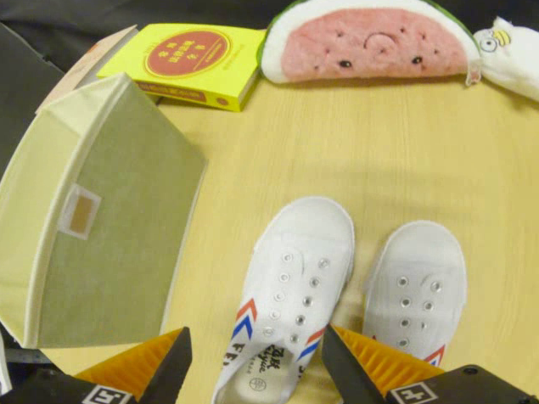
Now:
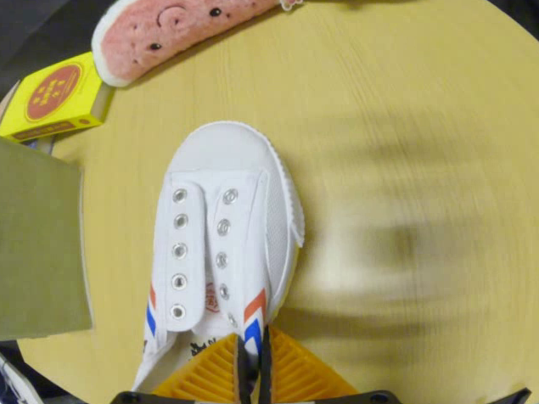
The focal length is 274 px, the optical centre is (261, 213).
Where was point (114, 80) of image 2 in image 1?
[276, 74]
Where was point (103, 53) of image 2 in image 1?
[287, 43]
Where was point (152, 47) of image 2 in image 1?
[342, 63]
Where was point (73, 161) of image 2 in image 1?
[197, 142]
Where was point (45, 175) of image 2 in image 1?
[173, 155]
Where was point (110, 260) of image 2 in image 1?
[220, 271]
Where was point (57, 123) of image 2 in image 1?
[187, 89]
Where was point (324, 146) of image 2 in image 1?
[473, 231]
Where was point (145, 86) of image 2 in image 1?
[305, 95]
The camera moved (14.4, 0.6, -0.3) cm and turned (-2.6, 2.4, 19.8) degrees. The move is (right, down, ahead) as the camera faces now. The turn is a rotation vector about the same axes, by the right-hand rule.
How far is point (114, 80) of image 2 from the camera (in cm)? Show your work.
Same point in image 1: (276, 74)
Lens distortion: too large to triangulate
Estimated depth ≈ 29.7 cm
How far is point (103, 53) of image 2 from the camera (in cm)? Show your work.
Same point in image 1: (287, 43)
Lens distortion: too large to triangulate
Estimated depth ≈ 24.7 cm
